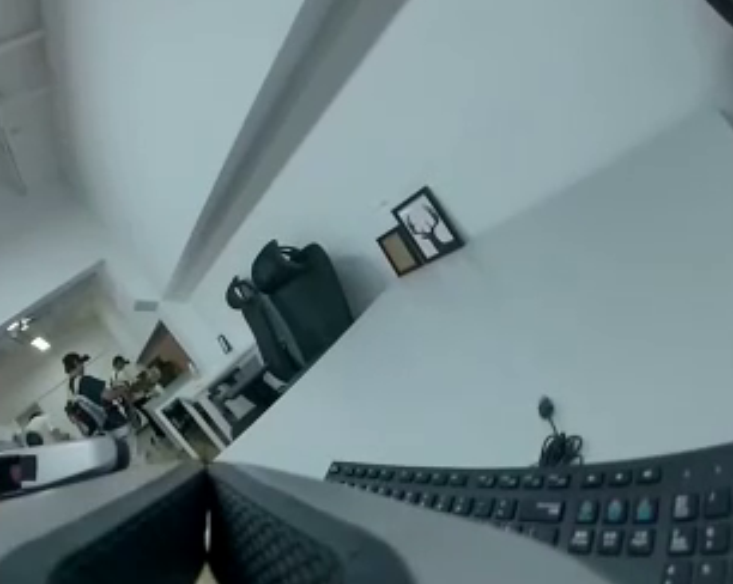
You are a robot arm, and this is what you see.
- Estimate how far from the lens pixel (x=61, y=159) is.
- Its depth is about 211.5 cm.
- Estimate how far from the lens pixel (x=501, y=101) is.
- Its depth is about 79.8 cm.
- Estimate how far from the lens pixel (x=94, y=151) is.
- Its depth is about 170.6 cm.
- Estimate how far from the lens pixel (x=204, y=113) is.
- Its depth is about 107.3 cm.
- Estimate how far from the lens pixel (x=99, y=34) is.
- Its depth is about 104.5 cm.
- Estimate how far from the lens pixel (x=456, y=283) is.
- Its depth is about 84.9 cm.
